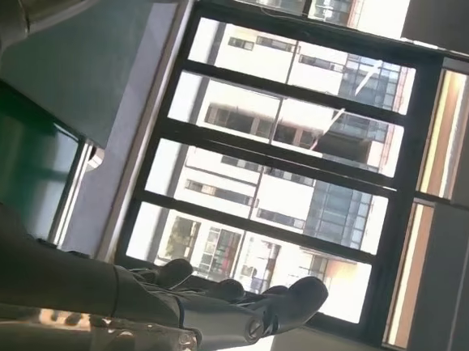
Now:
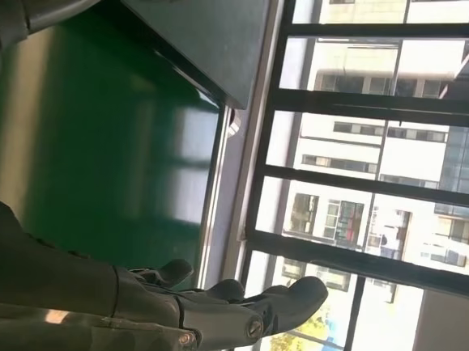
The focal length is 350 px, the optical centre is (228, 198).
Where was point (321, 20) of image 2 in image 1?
[216, 62]
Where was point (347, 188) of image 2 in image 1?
[223, 222]
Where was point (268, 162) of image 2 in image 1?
[147, 188]
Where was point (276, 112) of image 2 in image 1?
[162, 140]
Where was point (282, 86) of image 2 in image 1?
[171, 115]
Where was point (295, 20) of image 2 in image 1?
[191, 56]
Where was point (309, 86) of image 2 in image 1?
[200, 118]
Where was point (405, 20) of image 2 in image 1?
[287, 80]
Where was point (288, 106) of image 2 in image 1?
[173, 137]
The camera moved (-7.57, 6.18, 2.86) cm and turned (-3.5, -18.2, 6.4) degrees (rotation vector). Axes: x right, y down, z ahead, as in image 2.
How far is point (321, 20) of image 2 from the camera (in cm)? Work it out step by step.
In image 1: (216, 62)
Lens distortion: small
Without the rotation = (216, 62) rotated by (3.5, 18.2, -6.4) degrees = (313, 27)
Disparity in x = 313 - 321 = -8 px, too small to triangulate
Depth by eye ≈ 288.2 cm
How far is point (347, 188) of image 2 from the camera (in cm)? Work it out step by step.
In image 1: (223, 222)
Lens distortion: small
Without the rotation = (223, 222) rotated by (3.5, 18.2, -6.4) degrees = (339, 195)
Disparity in x = 339 - 347 = -8 px, too small to triangulate
Depth by eye ≈ 262.6 cm
